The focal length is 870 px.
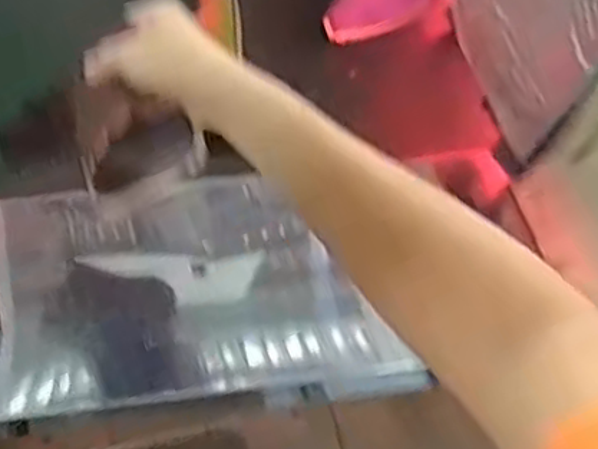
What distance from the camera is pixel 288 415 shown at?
150.7 cm

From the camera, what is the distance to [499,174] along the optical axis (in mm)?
987

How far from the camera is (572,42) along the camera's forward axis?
82.1 cm

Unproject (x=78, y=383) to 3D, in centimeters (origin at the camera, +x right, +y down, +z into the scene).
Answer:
(-25.6, 18.3, 98.9)

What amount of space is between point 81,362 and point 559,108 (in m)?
0.567

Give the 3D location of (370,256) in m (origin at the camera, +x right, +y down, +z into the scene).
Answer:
(0.034, 0.016, 0.469)

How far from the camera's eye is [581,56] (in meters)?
0.818

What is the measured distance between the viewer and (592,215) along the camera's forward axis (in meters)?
0.852

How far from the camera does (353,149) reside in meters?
0.479

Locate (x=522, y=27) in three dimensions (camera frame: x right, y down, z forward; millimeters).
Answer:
(206, -189, 873)

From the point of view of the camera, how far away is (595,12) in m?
0.792

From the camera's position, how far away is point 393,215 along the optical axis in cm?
45.6

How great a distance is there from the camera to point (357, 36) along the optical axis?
1.071m
